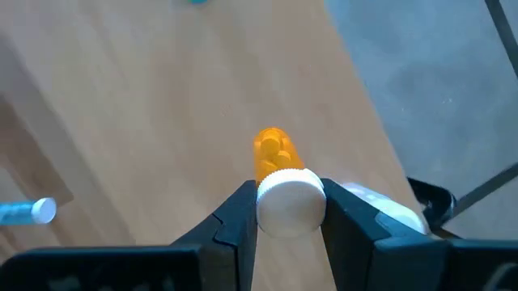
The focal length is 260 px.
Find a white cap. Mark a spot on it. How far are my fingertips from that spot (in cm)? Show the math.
Where the fingertips would meet: at (289, 191), depth ≈ 10.9 cm
White cap: at (290, 190), depth ≈ 8.8 cm
Forward = object depth - fingertip depth = 8.8 - 10.9 = -2.1 cm
Right of the fingertips ≈ -0.2 cm
Down from the fingertips ≈ -0.4 cm
Straight-line distance = √(forward² + right² + down²) = √((-2.1)² + (-0.2)² + (-0.4)²) = 2.1 cm
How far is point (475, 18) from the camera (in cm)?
122.1
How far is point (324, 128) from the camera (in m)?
0.191
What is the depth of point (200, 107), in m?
0.178
